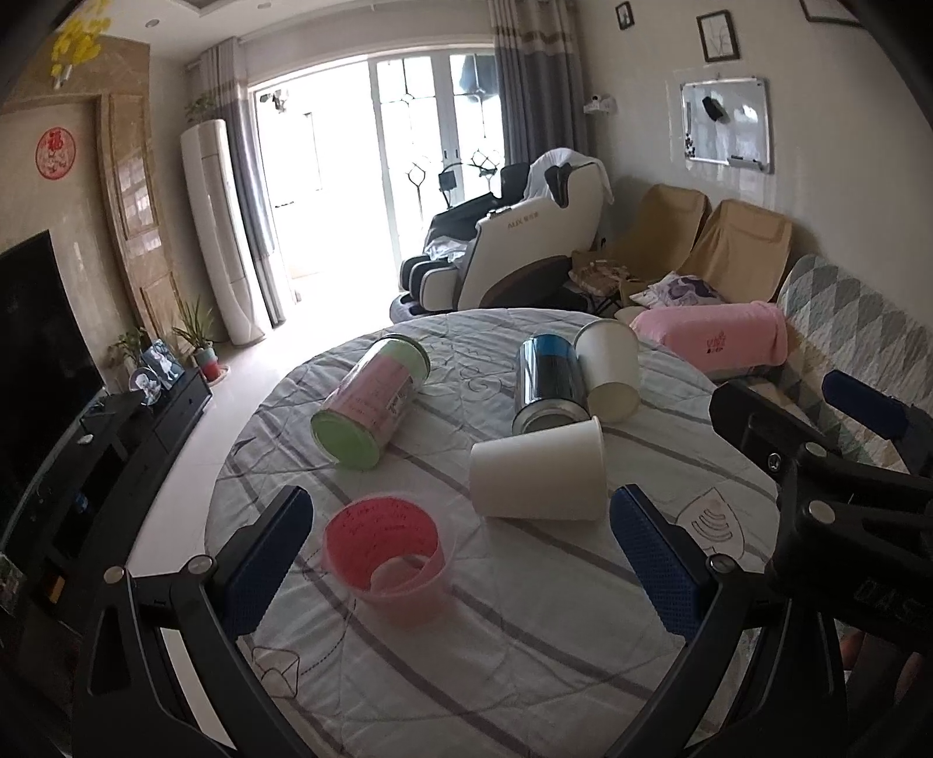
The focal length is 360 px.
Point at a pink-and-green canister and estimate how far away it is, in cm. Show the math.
Location: (369, 402)
Edges: (344, 377), (401, 421)
Size in pixels = sqrt((401 - 344)^2 + (421 - 377)^2) = 72 px
Real size: about 6.3 cm
Depth = focal length * real size / size in pixels = 360 * 6.3 / 72 = 31.5 cm
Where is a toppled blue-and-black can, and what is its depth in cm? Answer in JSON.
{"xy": [548, 382], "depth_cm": 28.6}
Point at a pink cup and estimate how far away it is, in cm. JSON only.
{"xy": [387, 562], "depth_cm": 22.0}
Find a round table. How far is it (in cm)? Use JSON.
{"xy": [525, 641], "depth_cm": 16.6}
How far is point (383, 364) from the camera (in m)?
0.327
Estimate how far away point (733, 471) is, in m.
0.240
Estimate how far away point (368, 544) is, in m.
0.203
